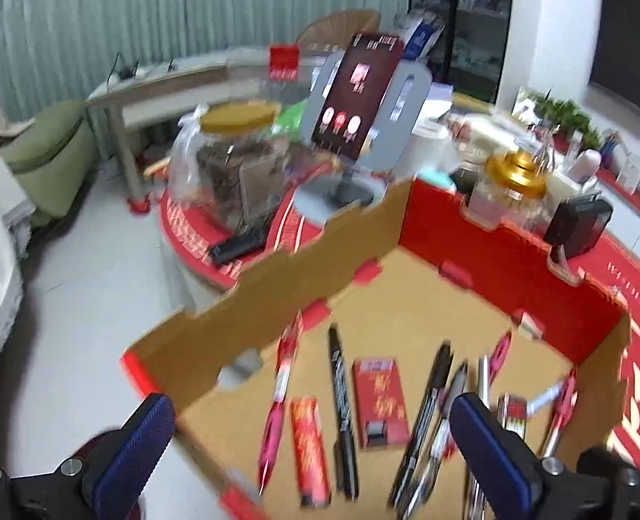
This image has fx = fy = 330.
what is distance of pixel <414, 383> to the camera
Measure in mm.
231 mm.
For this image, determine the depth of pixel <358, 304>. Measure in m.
0.291 m.
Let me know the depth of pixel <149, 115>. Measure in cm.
98.3 cm.
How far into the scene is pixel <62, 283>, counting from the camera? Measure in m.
0.887 m.
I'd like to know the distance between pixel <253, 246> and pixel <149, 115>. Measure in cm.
90.0 cm.
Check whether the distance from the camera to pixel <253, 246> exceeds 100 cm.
No.
